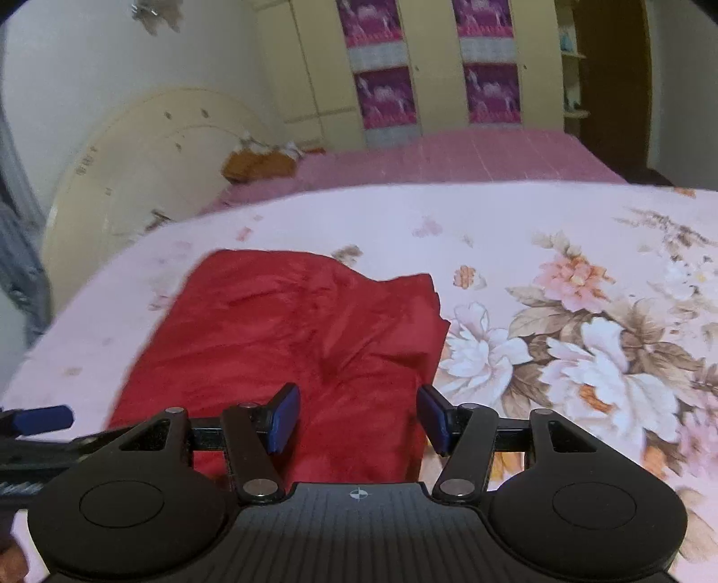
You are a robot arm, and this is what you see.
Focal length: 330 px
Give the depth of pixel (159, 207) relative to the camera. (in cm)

About 114.4 centimetres.

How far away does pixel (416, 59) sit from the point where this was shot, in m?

About 1.831 metres.

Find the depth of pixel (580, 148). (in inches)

About 53.2 inches.

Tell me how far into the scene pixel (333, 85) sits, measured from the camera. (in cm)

About 204.2 centimetres.

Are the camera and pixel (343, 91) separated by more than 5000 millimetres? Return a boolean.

False

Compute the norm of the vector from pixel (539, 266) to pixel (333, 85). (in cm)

About 237.3 centimetres.

